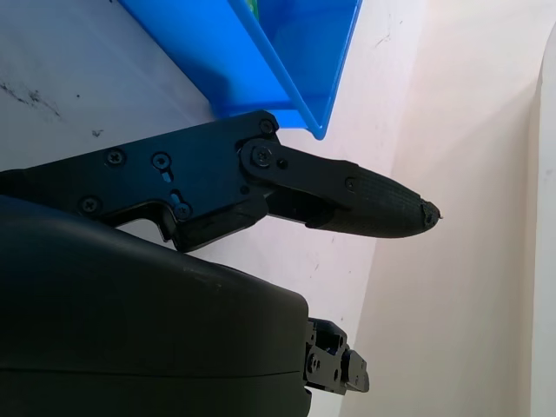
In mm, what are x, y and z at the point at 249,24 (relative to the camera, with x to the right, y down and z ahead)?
(-17, -88, 162)

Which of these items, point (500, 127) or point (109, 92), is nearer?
point (109, 92)

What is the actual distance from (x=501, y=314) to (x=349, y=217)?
1.679 feet

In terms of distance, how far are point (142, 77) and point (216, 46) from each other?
0.157ft

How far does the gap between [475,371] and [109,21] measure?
22.57 inches

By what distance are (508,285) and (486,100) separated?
0.33 metres

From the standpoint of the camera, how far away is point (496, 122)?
59.0 cm

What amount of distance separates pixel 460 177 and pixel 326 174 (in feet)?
1.87

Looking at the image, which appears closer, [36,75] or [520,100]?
[36,75]

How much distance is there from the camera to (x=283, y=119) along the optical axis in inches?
9.18

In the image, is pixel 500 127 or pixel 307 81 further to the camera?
pixel 500 127

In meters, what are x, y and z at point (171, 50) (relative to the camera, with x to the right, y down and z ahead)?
(-0.069, -0.096, 0.206)

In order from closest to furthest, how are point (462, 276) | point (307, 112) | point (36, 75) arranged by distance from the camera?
point (36, 75) < point (307, 112) < point (462, 276)

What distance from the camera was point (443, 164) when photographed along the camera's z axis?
0.60 meters

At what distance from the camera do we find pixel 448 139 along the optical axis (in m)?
0.62

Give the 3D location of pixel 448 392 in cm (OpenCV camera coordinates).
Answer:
(23.4, 26.1, 48.3)

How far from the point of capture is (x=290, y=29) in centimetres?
29.3

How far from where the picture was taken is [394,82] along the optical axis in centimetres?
61.5

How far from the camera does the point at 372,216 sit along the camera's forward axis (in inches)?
3.86

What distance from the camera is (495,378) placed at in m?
0.47

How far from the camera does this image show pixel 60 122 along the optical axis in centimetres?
15.8

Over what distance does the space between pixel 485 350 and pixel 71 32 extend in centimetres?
57.7

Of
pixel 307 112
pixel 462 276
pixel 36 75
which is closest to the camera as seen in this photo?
pixel 36 75
